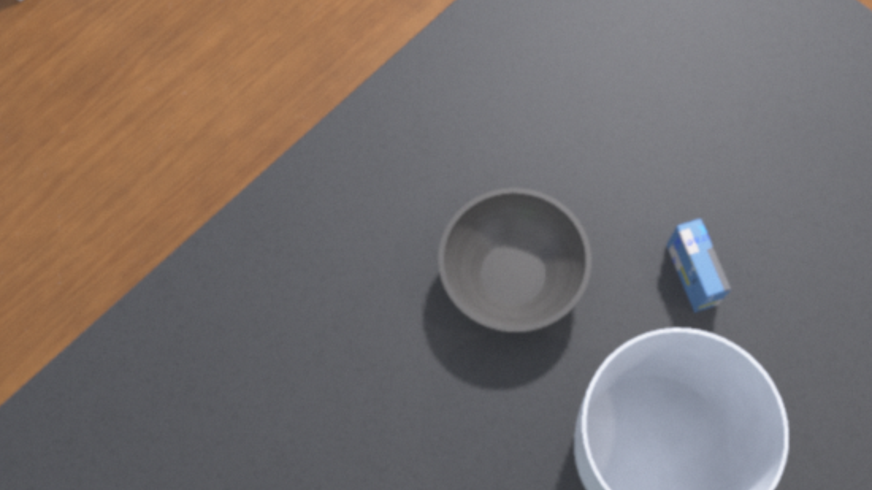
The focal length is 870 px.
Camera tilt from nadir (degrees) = 22
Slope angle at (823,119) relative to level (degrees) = 0
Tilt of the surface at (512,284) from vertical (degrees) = 90
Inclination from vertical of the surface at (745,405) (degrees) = 3
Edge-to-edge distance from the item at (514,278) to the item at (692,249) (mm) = 63
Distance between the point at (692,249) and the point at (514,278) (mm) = 127
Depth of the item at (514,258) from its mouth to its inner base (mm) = 32
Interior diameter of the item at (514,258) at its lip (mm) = 99
